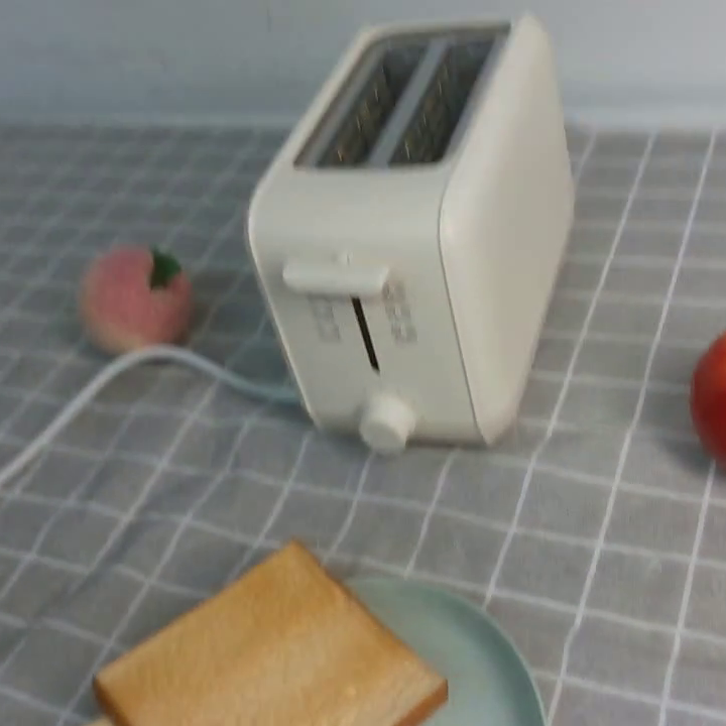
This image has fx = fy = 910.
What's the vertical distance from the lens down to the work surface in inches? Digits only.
15.7
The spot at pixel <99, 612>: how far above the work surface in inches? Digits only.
0.0
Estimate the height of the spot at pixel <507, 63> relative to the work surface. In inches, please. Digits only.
6.7
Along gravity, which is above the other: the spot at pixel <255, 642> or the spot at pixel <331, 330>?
spot at pixel <331, 330>
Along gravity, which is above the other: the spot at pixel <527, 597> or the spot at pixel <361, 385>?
spot at pixel <361, 385>
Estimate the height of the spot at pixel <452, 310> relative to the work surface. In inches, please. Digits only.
4.6
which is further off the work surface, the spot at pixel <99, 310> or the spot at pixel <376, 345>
spot at pixel <376, 345>
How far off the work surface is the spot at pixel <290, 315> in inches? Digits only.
4.5
